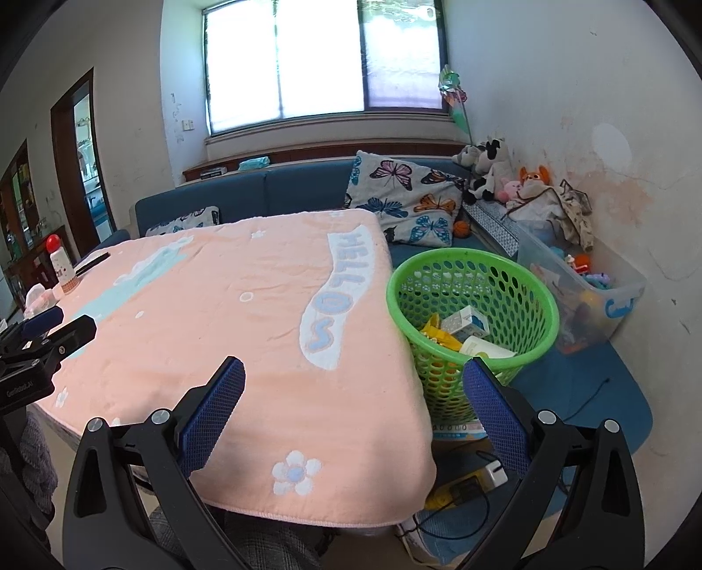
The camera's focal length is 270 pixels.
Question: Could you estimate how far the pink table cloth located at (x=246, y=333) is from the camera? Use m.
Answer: 0.341m

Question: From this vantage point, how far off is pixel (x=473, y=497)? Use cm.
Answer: 32.5cm

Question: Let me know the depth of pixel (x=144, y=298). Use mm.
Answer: 427mm

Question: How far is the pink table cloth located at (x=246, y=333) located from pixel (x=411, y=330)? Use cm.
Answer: 21.5cm

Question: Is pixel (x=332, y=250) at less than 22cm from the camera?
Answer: No

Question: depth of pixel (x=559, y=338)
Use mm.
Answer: 590mm

